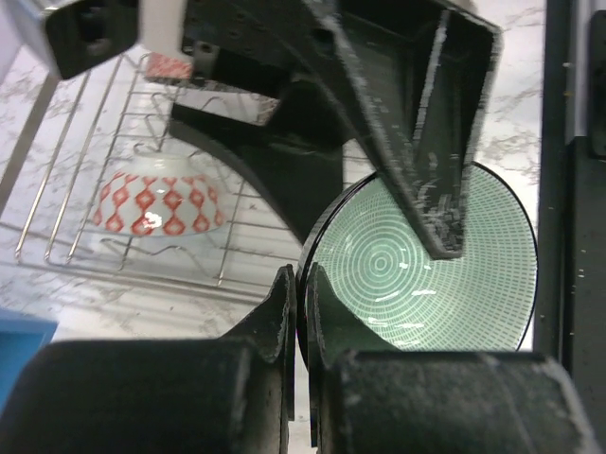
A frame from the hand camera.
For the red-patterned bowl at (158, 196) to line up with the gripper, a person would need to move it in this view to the right.
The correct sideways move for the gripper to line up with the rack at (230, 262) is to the left.
